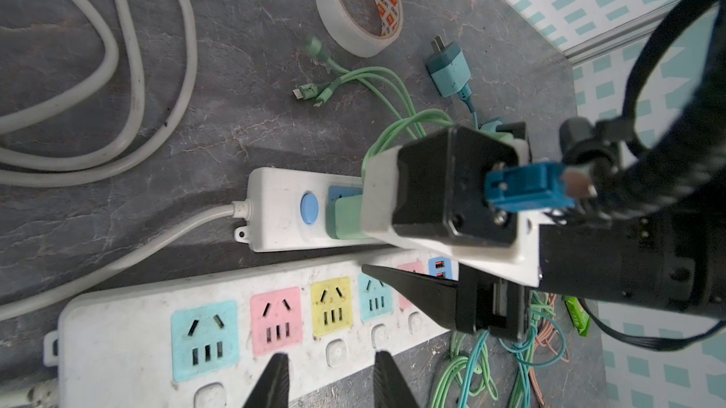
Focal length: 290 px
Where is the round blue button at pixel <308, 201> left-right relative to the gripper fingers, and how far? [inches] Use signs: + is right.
-0.5
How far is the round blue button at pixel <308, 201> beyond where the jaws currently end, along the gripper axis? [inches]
4.7
